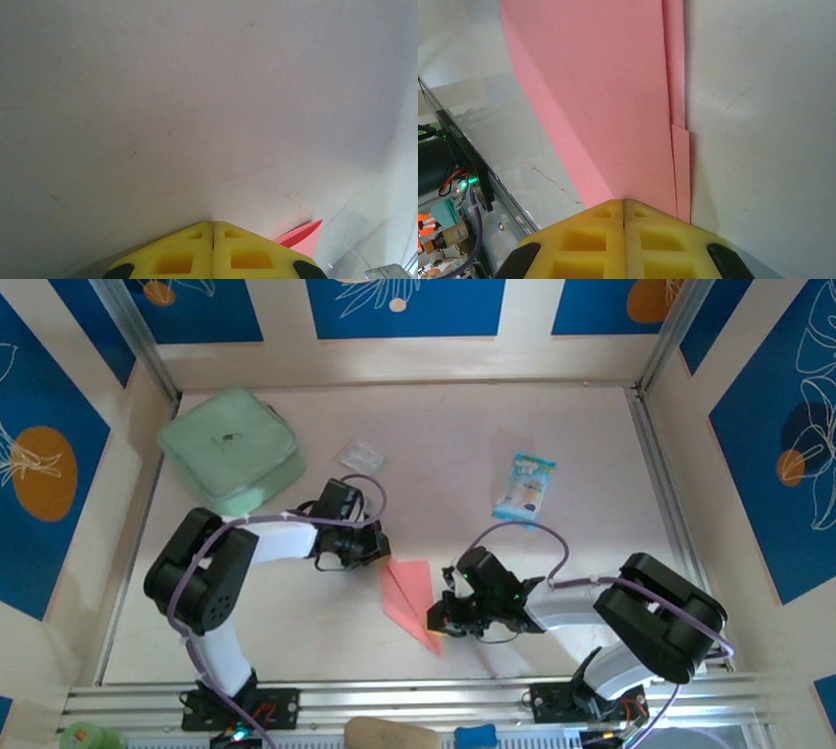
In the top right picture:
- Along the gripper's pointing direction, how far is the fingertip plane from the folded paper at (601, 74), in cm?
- 0.9 centimeters more.
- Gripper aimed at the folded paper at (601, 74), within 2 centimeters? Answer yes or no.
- No.
